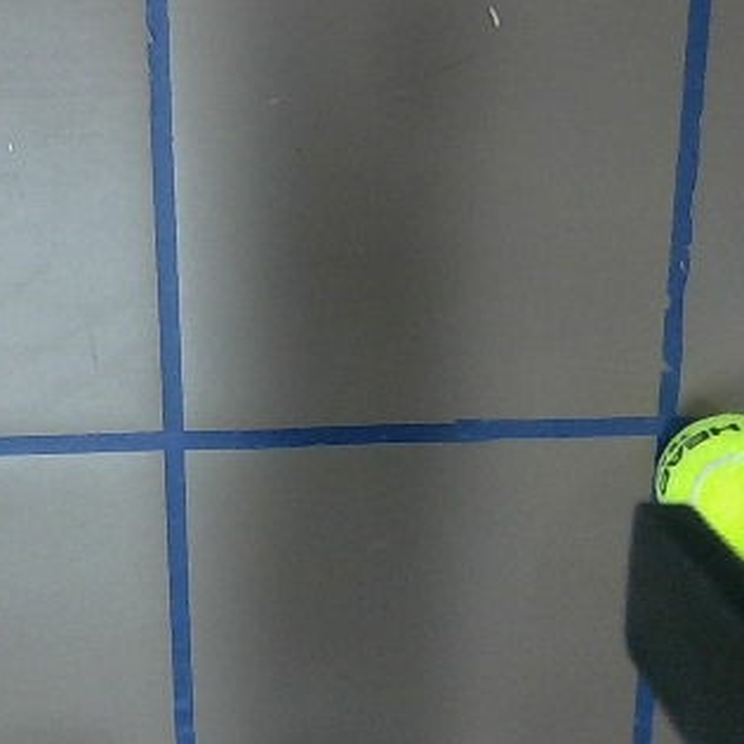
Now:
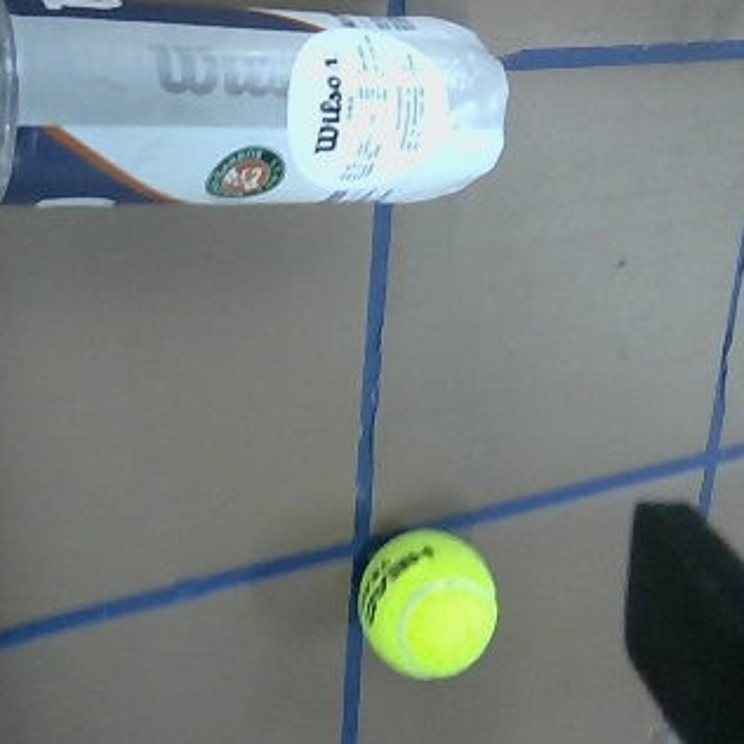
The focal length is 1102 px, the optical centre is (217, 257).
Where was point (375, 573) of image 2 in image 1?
[674, 444]
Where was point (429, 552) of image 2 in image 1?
[735, 427]
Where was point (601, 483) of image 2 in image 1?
out of view
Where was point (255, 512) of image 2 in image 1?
[539, 367]
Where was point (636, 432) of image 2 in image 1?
out of view
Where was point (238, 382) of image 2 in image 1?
[524, 229]
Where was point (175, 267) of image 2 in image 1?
[459, 105]
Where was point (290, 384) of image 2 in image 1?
[581, 239]
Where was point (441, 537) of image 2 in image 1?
out of view
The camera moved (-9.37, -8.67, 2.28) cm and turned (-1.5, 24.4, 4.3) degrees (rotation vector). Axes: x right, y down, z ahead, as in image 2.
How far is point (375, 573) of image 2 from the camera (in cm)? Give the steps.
Match in image 1: (674, 444)
Lens distortion: small
Without the rotation = (674, 444) rotated by (1.5, -24.4, -4.3) degrees = (191, 386)
Shift in y = 386 - 573 = -187 px
Pixels from centre = 386 - 257 = 129 px
Depth = (focal length * move down - pixels from centre * move ahead) / shift = (1102 * (-8.67) - 129 * 2.28) / (-187) = (-9554.34 - 294.12) / (-187) = -9848.46 / (-187) = 52.7 cm
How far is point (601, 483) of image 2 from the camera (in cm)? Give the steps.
Match in image 1: out of view, so can't triangulate
Estimated depth ≈ 62.3 cm
